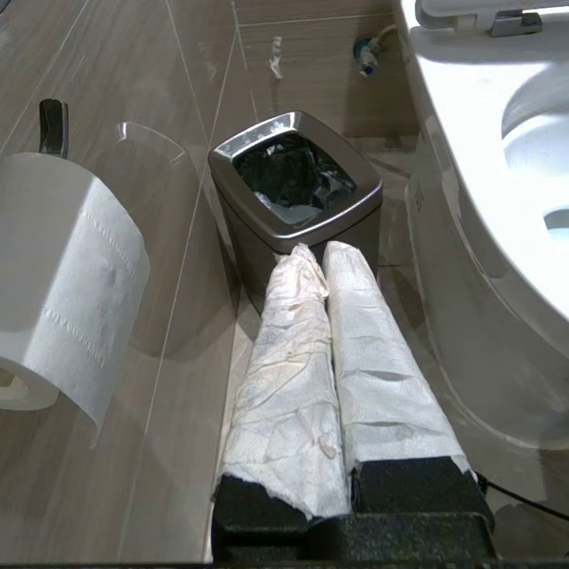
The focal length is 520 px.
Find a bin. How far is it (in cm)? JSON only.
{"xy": [296, 182], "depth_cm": 78.8}
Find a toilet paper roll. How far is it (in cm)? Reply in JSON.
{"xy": [33, 291], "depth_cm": 21.6}
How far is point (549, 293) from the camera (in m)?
0.40
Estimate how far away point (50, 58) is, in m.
0.38
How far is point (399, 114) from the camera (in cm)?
116.8
